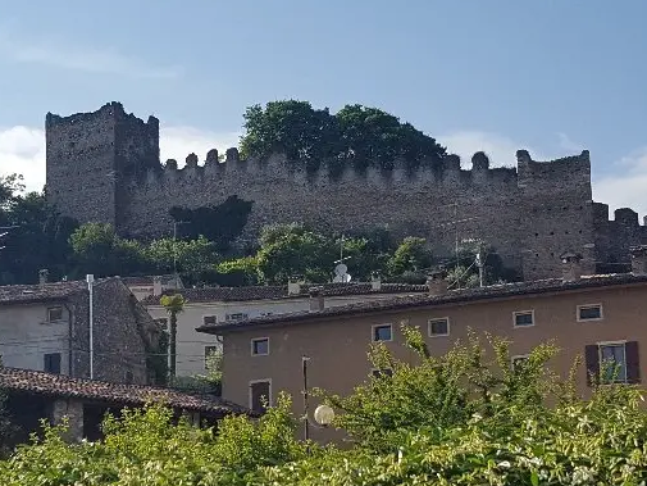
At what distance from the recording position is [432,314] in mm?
34332

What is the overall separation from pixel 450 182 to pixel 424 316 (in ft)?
148

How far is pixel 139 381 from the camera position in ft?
144

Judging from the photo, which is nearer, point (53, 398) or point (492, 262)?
point (53, 398)

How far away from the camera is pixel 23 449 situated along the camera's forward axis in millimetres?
14055

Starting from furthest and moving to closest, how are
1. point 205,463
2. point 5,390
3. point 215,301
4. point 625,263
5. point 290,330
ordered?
point 625,263, point 215,301, point 290,330, point 5,390, point 205,463

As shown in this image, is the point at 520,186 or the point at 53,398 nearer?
the point at 53,398

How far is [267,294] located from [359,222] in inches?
995

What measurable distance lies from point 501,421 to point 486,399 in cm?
849

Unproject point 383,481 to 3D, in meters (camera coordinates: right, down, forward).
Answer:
(0.41, 1.64, 9.20)

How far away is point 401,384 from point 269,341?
15.2 metres

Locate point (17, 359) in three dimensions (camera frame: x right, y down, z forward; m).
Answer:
(-9.16, 3.48, 39.58)

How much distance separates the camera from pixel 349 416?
19908 mm

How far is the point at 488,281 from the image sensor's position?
230 feet

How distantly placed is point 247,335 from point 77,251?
126 ft

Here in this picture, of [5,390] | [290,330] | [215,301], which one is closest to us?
[5,390]

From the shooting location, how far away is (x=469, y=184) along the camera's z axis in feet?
258

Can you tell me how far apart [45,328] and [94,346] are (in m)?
1.92

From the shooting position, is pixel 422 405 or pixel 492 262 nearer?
pixel 422 405

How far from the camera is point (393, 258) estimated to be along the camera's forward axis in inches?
2782

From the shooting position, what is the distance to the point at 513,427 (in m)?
9.75

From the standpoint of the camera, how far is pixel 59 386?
2787 centimetres

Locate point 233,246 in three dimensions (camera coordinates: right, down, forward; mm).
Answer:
(-5325, 228, 79368)
